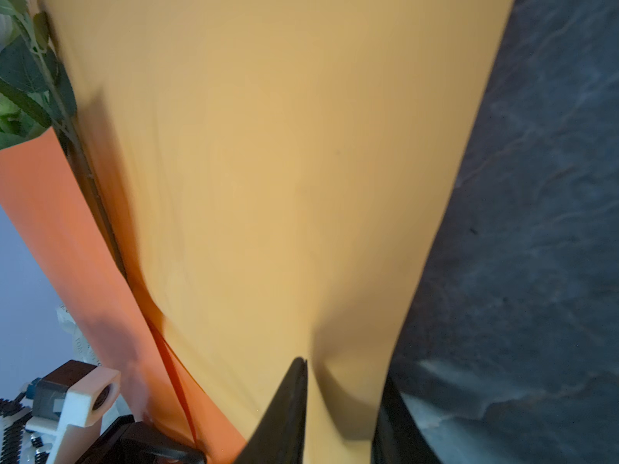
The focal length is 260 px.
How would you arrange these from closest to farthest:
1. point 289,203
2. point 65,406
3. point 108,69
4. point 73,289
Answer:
point 289,203, point 108,69, point 65,406, point 73,289

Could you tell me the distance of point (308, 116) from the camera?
6.8cm

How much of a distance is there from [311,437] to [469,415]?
6.9 cm

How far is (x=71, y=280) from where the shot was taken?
0.903 feet

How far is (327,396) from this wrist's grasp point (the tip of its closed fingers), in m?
0.016

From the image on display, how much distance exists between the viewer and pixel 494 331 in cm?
6.7

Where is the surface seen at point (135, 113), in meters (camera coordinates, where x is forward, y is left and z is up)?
(0.148, 0.092, 0.060)

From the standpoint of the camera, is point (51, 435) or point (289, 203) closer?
point (289, 203)

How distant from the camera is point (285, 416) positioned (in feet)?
0.224

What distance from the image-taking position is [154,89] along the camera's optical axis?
4.87 inches

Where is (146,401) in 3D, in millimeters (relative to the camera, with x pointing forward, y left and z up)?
(282, 159, -157)

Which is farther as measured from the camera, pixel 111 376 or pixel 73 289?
pixel 73 289

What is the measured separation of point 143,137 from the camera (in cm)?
14.9

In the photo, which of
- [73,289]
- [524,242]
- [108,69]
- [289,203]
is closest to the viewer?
[524,242]

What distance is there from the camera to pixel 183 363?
229 millimetres

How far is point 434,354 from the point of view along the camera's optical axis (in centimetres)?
8.1

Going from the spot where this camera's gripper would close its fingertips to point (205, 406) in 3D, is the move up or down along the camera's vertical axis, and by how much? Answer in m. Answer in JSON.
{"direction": "down", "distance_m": 0.084}

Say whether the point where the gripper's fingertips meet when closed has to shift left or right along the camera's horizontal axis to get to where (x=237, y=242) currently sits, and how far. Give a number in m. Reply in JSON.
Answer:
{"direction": "left", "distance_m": 0.037}

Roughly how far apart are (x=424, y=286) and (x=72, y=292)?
0.338 meters

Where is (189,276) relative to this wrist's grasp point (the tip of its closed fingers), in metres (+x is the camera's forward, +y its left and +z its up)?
(0.060, 0.075, 0.024)

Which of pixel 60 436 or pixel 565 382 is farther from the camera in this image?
pixel 60 436

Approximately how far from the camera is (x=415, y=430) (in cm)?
6.1

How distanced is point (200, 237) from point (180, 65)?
0.067 m

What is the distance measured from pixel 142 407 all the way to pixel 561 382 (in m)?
0.351

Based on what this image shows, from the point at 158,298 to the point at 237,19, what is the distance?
0.676ft

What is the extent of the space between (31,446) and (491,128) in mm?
366

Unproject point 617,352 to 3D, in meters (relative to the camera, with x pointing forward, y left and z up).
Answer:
(0.051, -0.068, -0.025)
